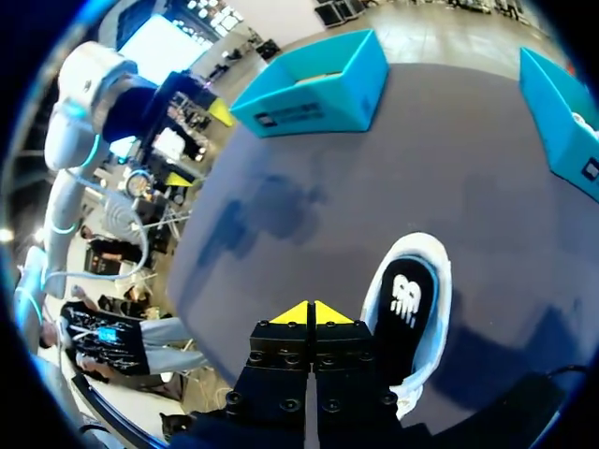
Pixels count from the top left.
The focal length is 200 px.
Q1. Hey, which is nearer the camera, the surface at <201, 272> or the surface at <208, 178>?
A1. surface at <201, 272>

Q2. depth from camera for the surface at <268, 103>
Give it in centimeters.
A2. 37.6

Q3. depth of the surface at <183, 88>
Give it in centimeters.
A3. 14.4

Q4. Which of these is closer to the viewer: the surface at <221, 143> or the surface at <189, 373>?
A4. surface at <189, 373>

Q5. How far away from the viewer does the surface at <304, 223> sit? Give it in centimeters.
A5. 36.4

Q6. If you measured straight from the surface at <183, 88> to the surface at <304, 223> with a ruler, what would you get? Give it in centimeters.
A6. 29.7

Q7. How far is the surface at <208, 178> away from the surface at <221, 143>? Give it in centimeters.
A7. 261.6

